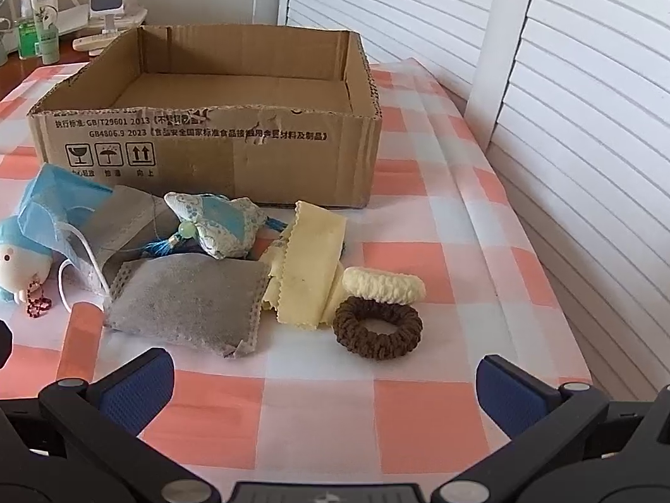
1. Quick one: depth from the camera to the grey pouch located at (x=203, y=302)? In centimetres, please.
24.9 cm or so.
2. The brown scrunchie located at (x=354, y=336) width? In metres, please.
That'd be about 0.048 m.
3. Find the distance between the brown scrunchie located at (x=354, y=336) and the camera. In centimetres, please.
The brown scrunchie located at (x=354, y=336) sits about 24.4 cm away.
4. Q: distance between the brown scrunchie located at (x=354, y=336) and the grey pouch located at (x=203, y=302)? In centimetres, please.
Roughly 8.3 cm.
